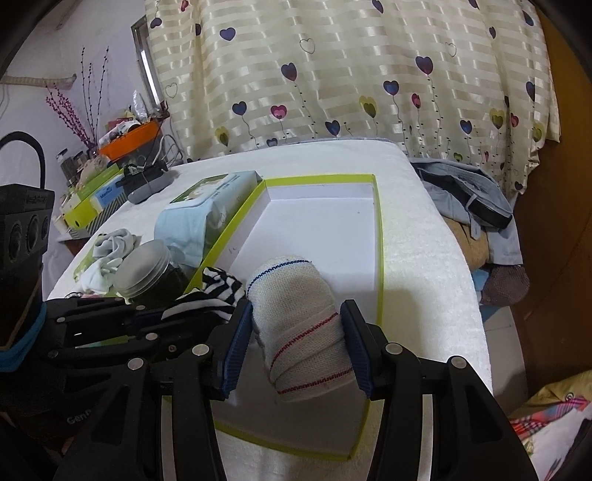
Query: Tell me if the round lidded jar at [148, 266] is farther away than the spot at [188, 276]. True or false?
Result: False.
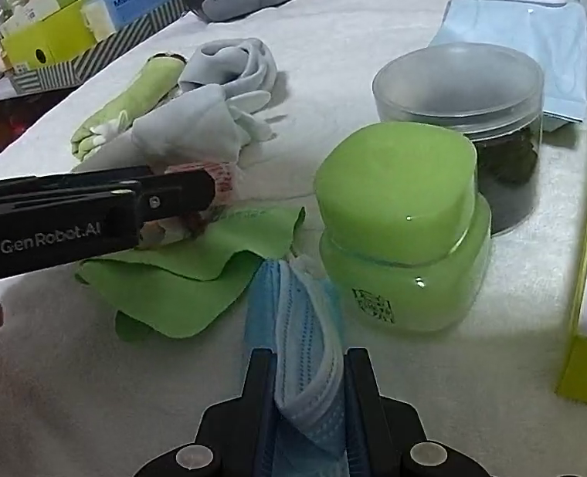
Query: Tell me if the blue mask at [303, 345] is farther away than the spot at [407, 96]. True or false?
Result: False.
